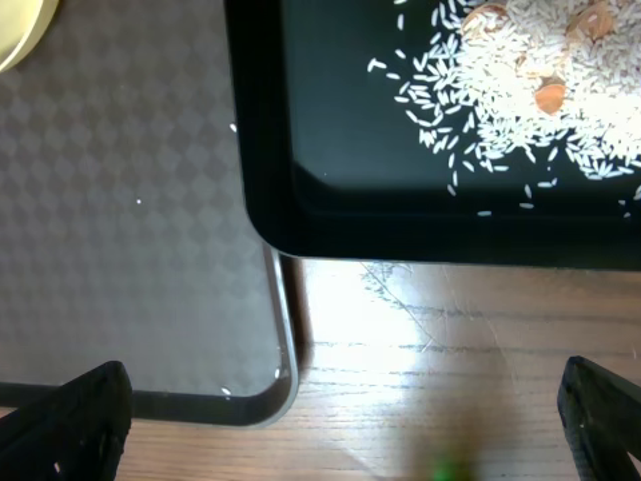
> Tell me the distance from the viewpoint to pixel x=291, y=450.
29.2 centimetres.
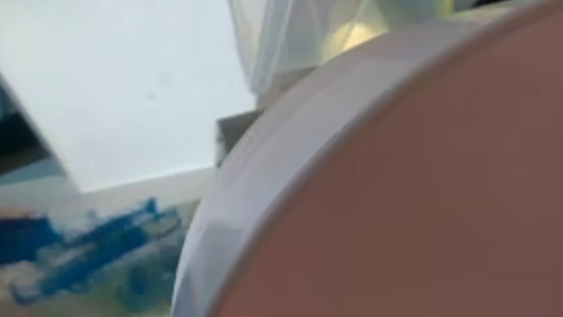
> Tell me the distance from the viewpoint to pixel x=35, y=223.
126.5 centimetres.
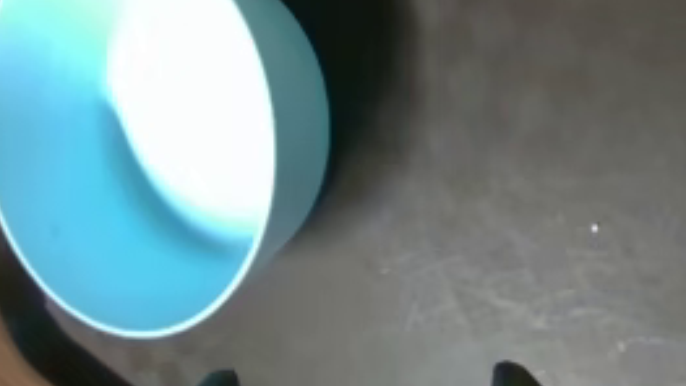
> Tell me the distance from the viewpoint to pixel x=14, y=298.
33.8 centimetres.
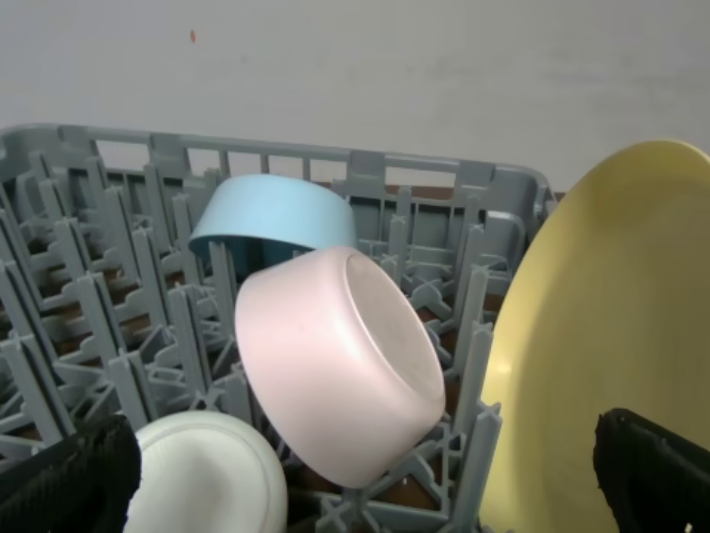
> Tell me the distance from the viewpoint to pixel x=320, y=120.
55.9 centimetres.
